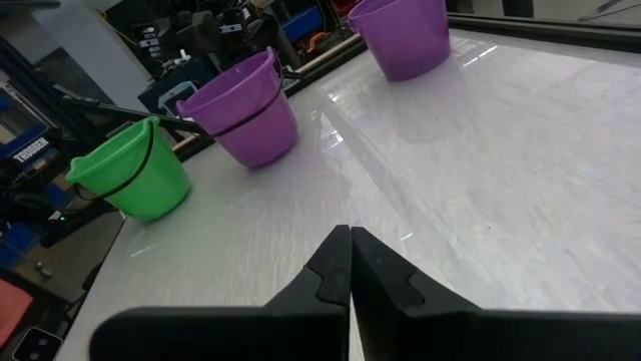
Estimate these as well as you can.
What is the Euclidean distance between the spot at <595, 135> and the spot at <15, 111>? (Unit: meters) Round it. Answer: 4.22 meters
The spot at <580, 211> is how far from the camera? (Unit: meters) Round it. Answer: 0.22 meters
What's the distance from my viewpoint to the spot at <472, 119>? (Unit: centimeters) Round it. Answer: 36 centimeters
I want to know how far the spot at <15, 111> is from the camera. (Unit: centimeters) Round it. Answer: 304 centimeters
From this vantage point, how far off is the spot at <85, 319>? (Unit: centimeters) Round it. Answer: 43 centimeters
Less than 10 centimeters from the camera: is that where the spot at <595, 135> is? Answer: no
